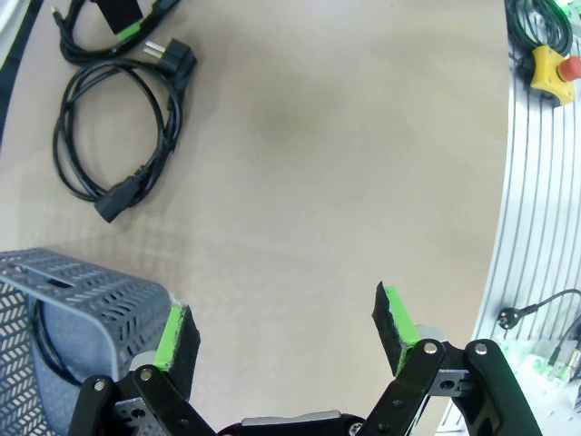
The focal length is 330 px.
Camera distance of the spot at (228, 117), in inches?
11.4 inches or so.
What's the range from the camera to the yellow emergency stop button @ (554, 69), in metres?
I'd say 0.356 metres.
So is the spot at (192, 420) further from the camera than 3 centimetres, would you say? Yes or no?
Yes
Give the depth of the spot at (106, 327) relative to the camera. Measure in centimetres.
Somewhere near 18.0 centimetres.
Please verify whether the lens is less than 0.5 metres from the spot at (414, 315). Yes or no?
Yes
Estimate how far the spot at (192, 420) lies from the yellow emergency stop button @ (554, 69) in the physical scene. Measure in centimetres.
Best guess: 59.7 centimetres.
